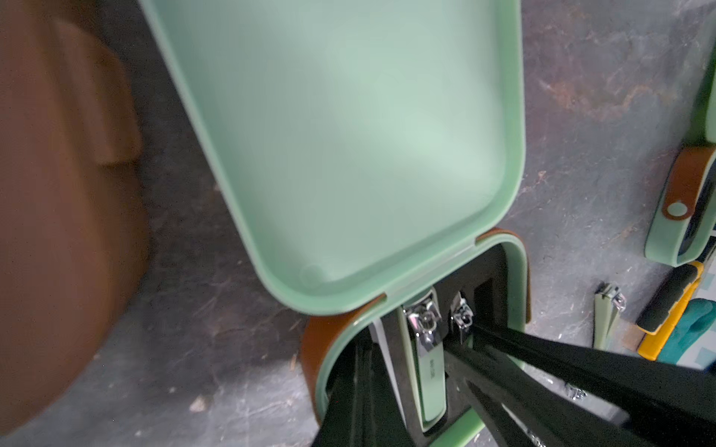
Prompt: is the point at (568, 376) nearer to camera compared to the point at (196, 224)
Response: No.

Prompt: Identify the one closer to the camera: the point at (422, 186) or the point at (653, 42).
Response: The point at (422, 186).

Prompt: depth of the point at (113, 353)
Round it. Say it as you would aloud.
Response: Three inches.

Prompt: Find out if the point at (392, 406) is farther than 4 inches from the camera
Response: No.

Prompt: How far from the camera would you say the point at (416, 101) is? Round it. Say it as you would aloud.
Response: Three inches.

